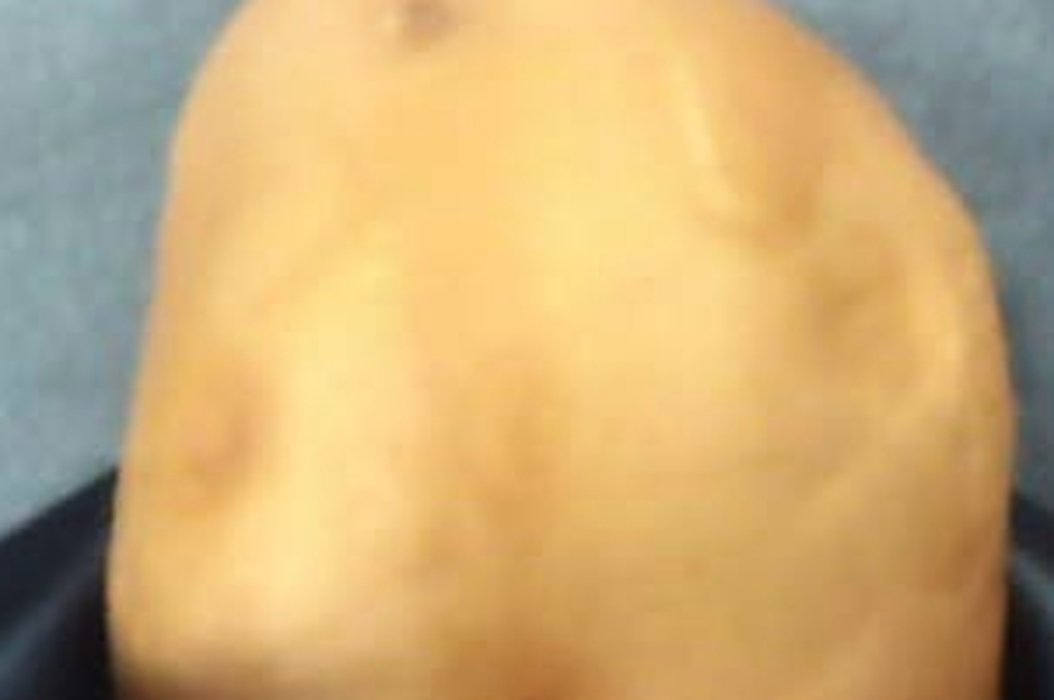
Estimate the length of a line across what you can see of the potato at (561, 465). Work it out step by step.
Actual span ≈ 5.3 cm
Endpoints: (124, 465), (1013, 465)
Span in pixels = 1013 − 124 = 889 px
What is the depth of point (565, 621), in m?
0.08
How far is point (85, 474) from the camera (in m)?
0.14
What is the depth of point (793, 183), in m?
0.09
